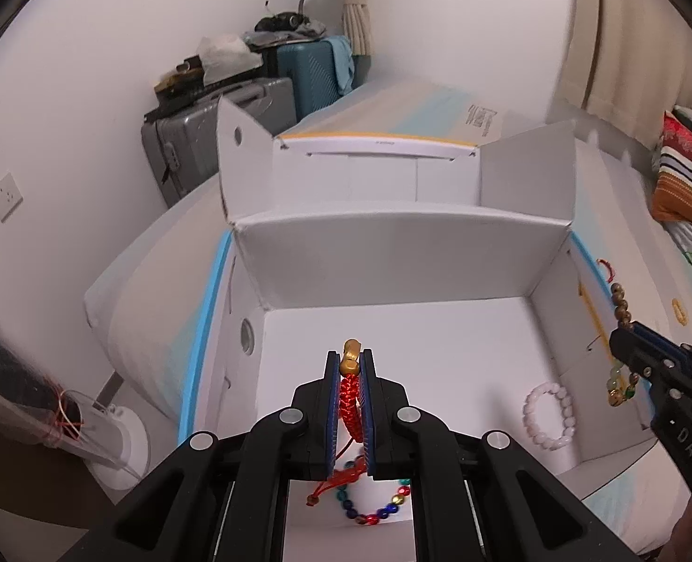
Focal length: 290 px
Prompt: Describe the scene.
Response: An open white box sits on a bed with a pale striped sheet, and bracelets lie inside it. A black gripper in front holds a red cord with gold-coloured beads, while another gripper is at the right edge. Luggage stands by the wall in the background.

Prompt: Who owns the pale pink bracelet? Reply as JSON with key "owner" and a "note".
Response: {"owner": null, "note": "The photo can't show who owns it."}

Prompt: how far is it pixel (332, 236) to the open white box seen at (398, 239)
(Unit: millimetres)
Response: 56

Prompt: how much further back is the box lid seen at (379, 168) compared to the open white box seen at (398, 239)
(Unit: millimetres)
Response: 182

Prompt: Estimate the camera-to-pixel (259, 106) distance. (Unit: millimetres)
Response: 686

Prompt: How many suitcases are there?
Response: Two suitcases

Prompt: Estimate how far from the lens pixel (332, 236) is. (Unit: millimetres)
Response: 238

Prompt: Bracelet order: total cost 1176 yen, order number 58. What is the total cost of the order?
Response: The total cost of the order is 1176 yen.

